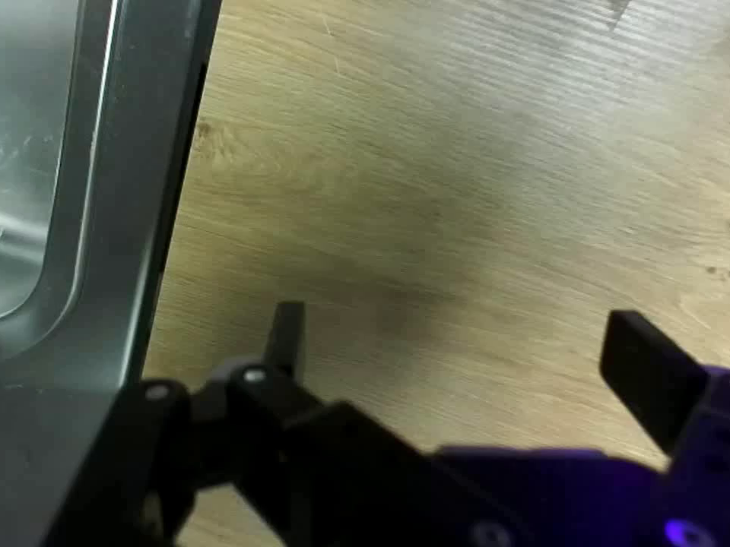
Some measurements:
1. How far away does the wooden table located at (455, 191) sit from the point where this was shot?
[1] 14 inches
[2] 7 inches
1
2. Nearer to camera: the spot at pixel (656, 124), or the steel sink located at (15, 319)?
[1] the steel sink located at (15, 319)
[2] the spot at pixel (656, 124)
2
3. Quick one: the spot at pixel (388, 364) nearer the lens than the spot at pixel (464, 90)?
[1] Yes
[2] No
2
